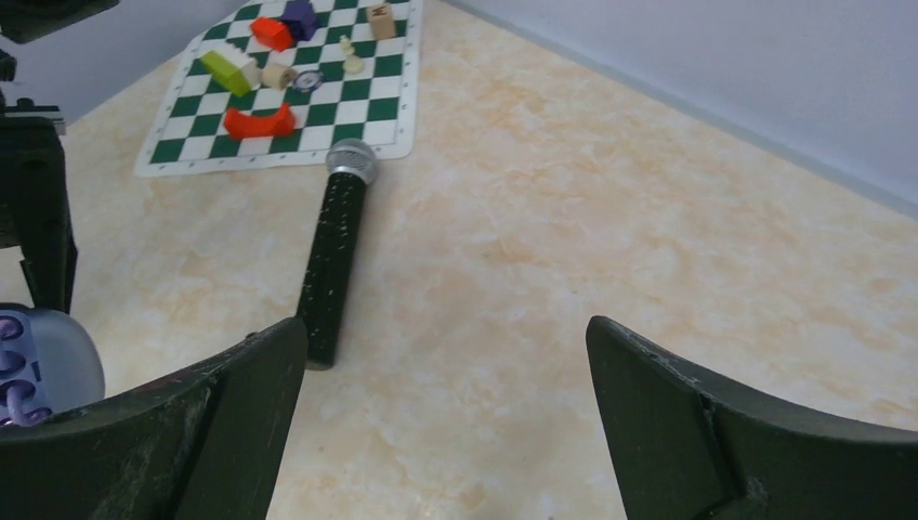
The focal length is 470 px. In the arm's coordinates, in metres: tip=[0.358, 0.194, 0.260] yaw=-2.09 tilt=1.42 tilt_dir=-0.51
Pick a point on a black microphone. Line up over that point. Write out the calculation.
Black microphone: pixel (349, 161)
Where the gripper would land: (480, 458)
Offset right in the picture ≈ -0.118 m
Offset up in the picture ≈ 0.263 m
Picture right, in the arm's axes = (cos(yaw), sin(yaw)) = (cos(-2.09), sin(-2.09)) = (-0.496, -0.868)
Picture up, in the arm's axes = (-sin(yaw), cos(yaw)) = (0.868, -0.496)
Move = offset right * picture right + offset up * picture up = -0.118 * (-0.496, -0.868) + 0.263 * (0.868, -0.496) = (0.287, -0.028) m
Goal = tip + move = (0.358, 0.194) + (0.287, -0.028) = (0.645, 0.166) m
Length of the move = sqrt(0.287^2 + (-0.028)^2) = 0.288 m
Lined up before the move (within 0.02 m)? 0.288 >= 0.02, so no
